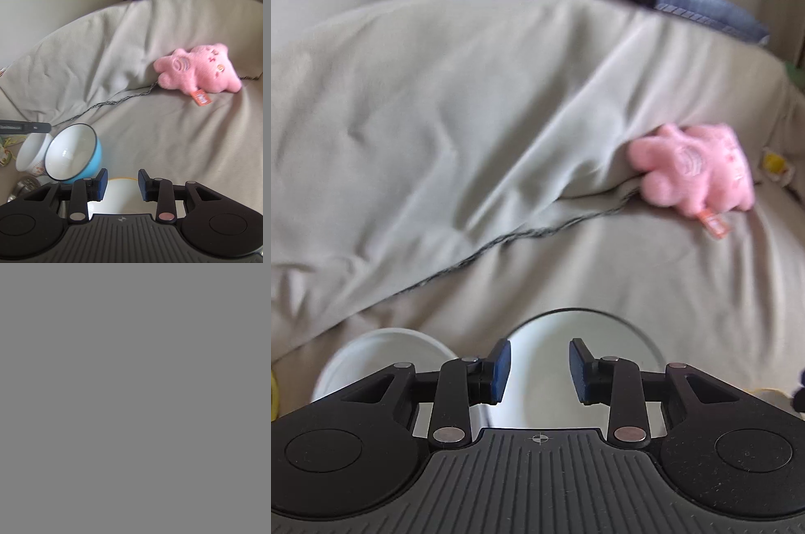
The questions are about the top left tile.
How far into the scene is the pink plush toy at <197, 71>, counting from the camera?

~33.9 cm

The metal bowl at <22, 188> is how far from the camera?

~28.0 cm

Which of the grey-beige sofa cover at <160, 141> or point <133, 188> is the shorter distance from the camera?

point <133, 188>

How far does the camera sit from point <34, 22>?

~42.8 cm

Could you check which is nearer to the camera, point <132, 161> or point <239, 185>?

point <239, 185>

